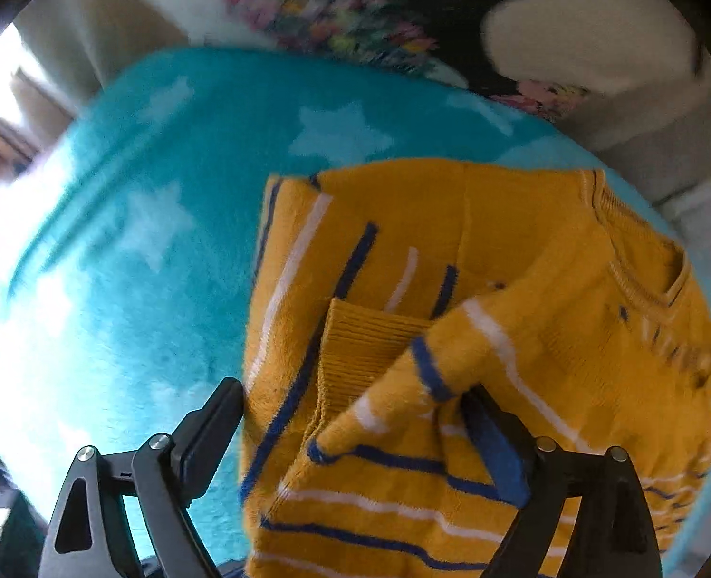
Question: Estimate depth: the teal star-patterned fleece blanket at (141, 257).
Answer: 11.3 centimeters

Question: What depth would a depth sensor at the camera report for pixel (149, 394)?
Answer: 10.1 centimeters

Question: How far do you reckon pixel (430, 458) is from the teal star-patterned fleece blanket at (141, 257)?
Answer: 15.4 centimeters

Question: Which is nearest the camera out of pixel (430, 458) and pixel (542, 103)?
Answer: pixel (430, 458)

